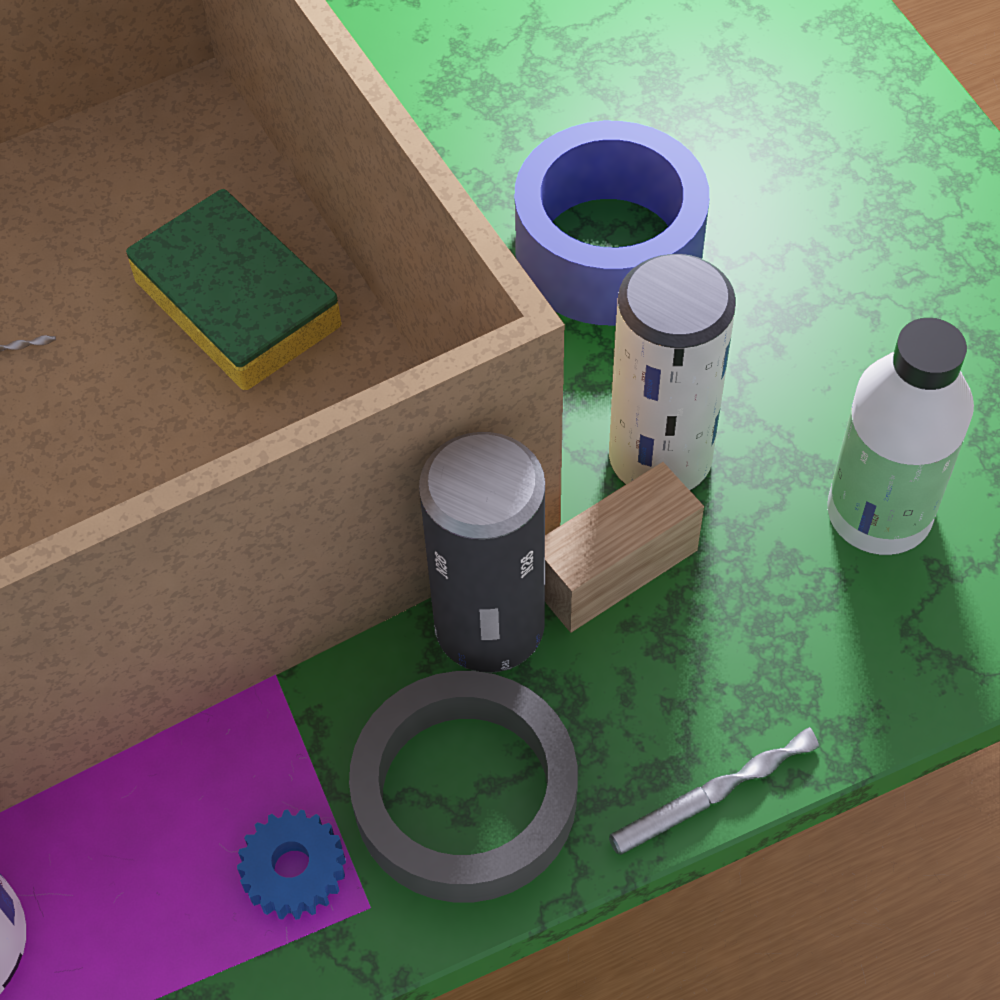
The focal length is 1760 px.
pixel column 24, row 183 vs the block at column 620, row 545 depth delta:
178mm
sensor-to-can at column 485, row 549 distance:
734mm
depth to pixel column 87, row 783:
812mm
